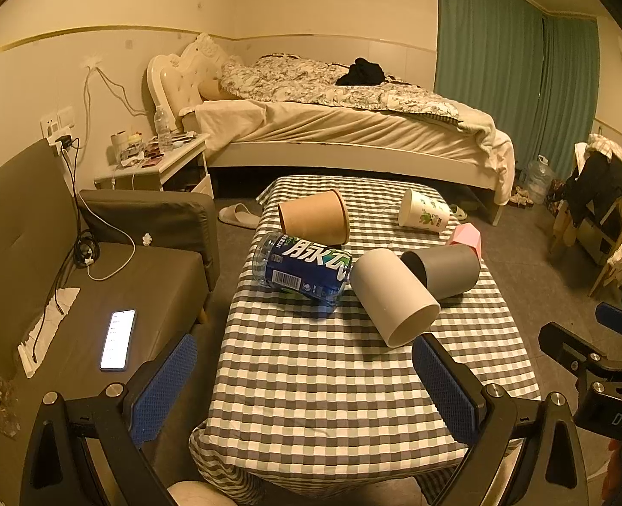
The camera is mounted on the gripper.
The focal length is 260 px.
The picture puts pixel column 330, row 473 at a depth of 171 millimetres.
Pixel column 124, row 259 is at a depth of 664 millimetres.
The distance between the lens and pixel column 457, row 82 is 2113 millimetres.
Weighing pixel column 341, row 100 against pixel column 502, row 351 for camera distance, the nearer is pixel column 502, row 351.
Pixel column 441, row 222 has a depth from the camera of 423 millimetres.
